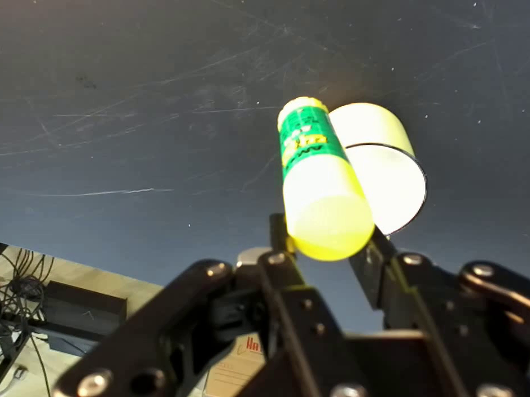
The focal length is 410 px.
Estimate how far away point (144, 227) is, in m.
0.513
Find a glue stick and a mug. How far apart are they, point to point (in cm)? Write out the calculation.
Glue stick: pixel (317, 160), depth ≈ 15.9 cm
Mug: pixel (390, 183), depth ≈ 32.1 cm
Gap in the image plane ≈ 8.4 cm
Depth gap = 32.1 - 15.9 = 16.2 cm
Total distance = √(gap in the image plane² + depth gap²) = √(8.4² + 16.2²) = 18.2 cm
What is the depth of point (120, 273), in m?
0.574
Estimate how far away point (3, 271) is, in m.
1.829
